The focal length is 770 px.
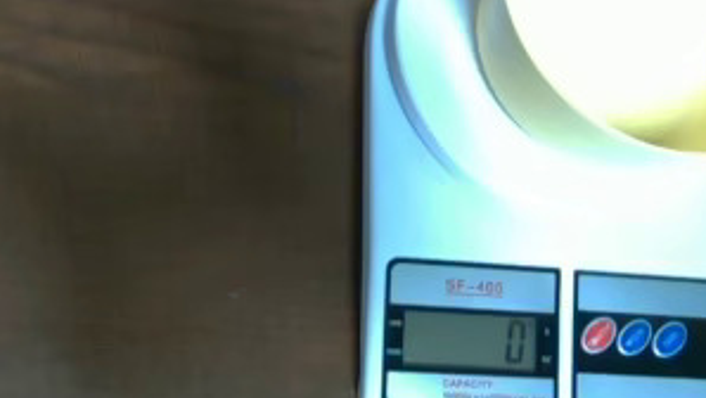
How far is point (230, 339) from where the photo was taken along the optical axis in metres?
0.284

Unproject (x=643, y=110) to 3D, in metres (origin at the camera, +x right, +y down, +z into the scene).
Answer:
(0.104, -0.032, 0.306)

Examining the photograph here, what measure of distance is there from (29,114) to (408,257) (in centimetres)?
15.6

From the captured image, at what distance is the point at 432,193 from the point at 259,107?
7.8 centimetres

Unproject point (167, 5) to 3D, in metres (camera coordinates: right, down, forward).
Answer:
(-0.078, -0.080, 0.319)

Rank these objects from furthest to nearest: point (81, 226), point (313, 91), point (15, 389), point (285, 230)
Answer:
point (313, 91)
point (285, 230)
point (81, 226)
point (15, 389)

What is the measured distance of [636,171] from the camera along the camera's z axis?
0.299 m

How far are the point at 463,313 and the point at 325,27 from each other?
133mm

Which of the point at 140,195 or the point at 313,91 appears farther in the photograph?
the point at 313,91

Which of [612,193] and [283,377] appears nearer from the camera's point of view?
[283,377]

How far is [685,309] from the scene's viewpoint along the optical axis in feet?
1.028

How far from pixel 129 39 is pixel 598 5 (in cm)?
18.1

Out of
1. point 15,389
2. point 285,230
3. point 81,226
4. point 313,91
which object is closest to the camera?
point 15,389

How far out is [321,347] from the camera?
29.2cm

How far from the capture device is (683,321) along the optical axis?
31.2 cm

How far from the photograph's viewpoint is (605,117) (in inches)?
11.78

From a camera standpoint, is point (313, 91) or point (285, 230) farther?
point (313, 91)

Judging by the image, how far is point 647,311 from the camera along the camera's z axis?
309 mm

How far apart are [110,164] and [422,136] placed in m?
0.120

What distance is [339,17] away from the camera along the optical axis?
0.337 metres

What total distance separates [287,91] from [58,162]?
9.7 centimetres

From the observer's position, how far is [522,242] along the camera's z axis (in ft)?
0.987

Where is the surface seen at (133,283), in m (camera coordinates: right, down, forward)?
(-0.083, 0.031, 0.280)
